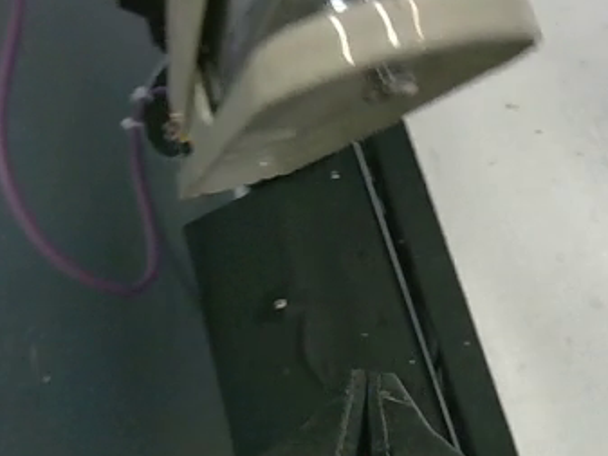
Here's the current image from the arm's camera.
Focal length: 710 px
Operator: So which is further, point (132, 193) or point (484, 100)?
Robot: point (132, 193)
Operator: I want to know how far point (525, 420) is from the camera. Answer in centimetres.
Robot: 36.8cm
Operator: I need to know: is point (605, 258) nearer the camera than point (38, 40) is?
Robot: yes
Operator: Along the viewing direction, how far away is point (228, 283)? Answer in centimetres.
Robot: 47.9cm
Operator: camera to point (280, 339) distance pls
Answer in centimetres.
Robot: 44.9cm
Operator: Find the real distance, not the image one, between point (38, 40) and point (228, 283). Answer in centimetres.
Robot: 31.6cm
